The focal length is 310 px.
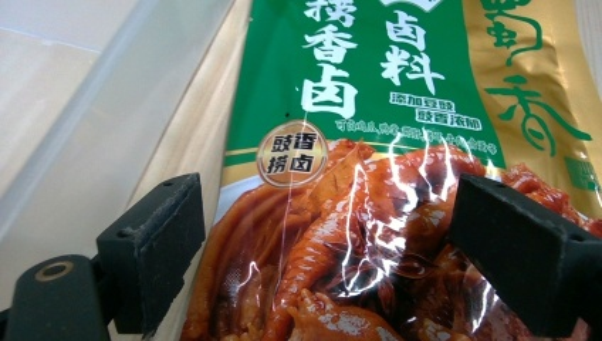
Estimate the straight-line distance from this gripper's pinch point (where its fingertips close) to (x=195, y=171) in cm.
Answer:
5.0

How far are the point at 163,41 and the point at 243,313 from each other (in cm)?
12.1

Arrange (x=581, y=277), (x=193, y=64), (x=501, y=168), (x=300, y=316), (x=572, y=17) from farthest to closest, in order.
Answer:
(x=572, y=17) → (x=193, y=64) → (x=501, y=168) → (x=300, y=316) → (x=581, y=277)

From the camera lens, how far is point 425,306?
9.0 cm

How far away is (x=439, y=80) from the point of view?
0.428ft

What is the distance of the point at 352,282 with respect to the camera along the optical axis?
9.0 centimetres

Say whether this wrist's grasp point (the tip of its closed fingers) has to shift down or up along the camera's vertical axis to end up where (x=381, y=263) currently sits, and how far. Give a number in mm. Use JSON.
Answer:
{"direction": "down", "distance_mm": 20}

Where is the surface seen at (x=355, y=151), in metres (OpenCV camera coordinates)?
(0.019, -0.007, 0.107)

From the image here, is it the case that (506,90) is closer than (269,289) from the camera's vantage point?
No

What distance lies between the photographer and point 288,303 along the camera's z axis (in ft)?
0.286

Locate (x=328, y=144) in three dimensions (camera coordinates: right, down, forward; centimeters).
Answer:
(1.0, -0.9, 10.8)

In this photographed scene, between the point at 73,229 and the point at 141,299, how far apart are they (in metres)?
0.059

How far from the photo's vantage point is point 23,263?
9.6 cm

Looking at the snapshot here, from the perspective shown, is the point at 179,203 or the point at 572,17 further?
the point at 572,17

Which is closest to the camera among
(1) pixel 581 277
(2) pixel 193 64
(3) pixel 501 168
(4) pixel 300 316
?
(1) pixel 581 277

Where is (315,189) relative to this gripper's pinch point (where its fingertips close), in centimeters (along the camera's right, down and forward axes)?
(-0.5, -0.1, -1.3)

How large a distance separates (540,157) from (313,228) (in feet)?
0.307

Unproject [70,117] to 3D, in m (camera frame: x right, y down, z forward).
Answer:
(-0.091, -0.021, 0.120)

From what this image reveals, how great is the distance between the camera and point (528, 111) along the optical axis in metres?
0.128

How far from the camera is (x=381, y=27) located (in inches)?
5.61

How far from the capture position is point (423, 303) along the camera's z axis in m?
0.090

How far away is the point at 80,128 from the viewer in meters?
0.118

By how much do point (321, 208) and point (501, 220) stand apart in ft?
0.159

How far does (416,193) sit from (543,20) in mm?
133

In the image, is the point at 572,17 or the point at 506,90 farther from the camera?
the point at 572,17

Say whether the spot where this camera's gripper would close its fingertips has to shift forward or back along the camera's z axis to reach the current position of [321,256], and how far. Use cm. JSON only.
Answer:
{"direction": "back", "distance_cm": 2.2}

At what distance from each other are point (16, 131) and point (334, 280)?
0.423 ft
